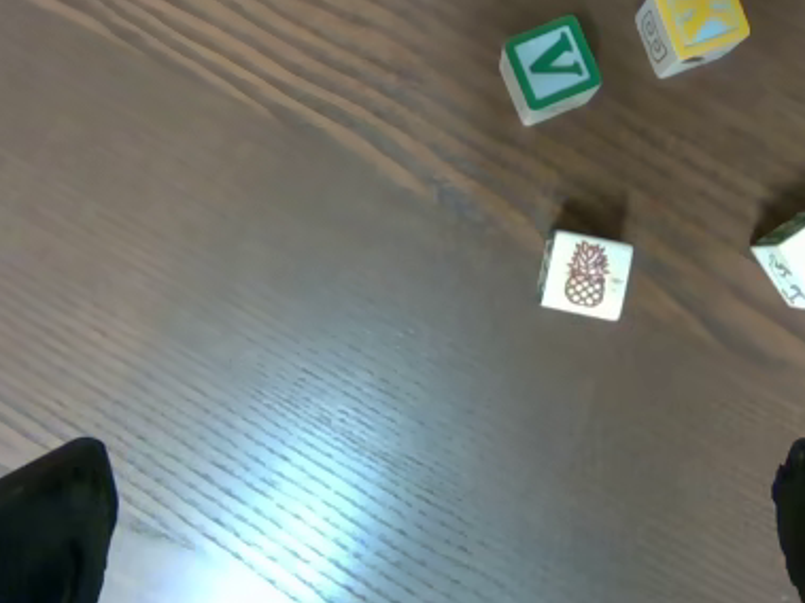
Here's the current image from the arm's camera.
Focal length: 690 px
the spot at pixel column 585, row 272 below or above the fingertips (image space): Above.
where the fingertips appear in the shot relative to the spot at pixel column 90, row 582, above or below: Above.
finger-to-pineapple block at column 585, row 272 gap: 18 centimetres.
